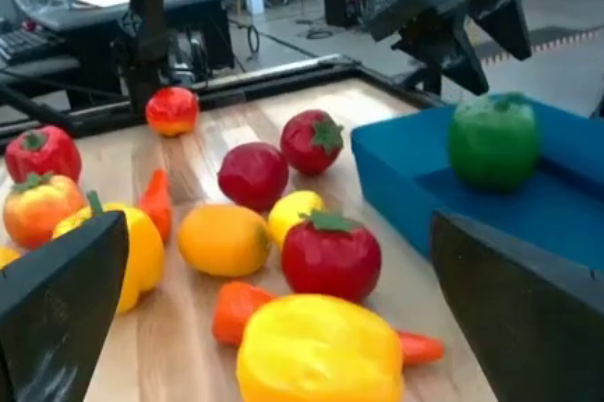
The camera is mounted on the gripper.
(1) A hand sweeping in sideways from the right side of the frame would come level with which one first, the orange carrot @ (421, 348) or the yellow pepper @ (320, 355)?
Solution: The orange carrot
(2) If the camera were rotated 180 degrees about its viewing axis, would the orange carrot appear to the right of the gripper?
Solution: No
(3) If you stood in front of the camera looking at it, would the blue tray @ (592, 210) be on your left?
Solution: Yes
